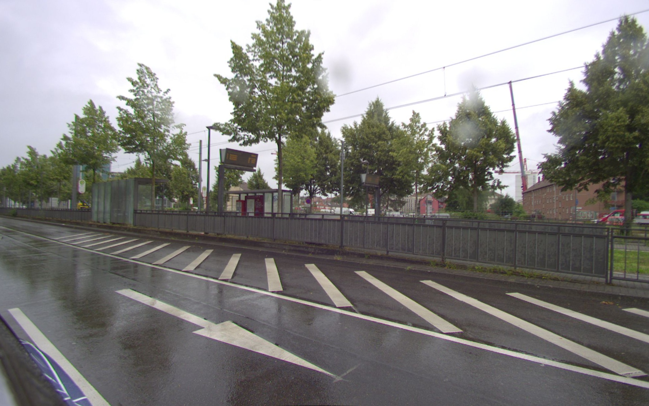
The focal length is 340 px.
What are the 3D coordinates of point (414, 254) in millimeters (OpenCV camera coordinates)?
(2244, 1200, 7964)

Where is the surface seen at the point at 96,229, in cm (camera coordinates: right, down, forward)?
(-1448, 174, 2195)

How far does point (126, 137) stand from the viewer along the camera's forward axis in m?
17.1

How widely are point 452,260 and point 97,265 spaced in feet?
29.4

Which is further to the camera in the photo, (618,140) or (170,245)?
(618,140)

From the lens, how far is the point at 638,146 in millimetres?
23702

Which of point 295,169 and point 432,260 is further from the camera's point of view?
point 295,169

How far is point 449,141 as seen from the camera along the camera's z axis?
28.2 meters

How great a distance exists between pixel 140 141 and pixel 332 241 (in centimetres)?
1256

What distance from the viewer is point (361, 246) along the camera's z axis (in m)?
8.96

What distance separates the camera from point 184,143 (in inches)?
723

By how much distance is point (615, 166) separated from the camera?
23566mm

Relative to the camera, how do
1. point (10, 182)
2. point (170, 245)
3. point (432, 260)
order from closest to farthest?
point (432, 260) → point (170, 245) → point (10, 182)

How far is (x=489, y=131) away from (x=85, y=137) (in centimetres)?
3180

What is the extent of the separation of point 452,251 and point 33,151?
46.0 meters

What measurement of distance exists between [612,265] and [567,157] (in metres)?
24.2

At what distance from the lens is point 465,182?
3087cm

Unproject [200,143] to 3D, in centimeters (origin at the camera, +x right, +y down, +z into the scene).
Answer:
(-1296, -616, 3682)

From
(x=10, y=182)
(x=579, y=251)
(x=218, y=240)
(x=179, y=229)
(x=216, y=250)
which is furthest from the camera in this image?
(x=10, y=182)

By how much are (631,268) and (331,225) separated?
7.18m

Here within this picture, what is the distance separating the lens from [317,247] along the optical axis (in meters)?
9.96

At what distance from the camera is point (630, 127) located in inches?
875
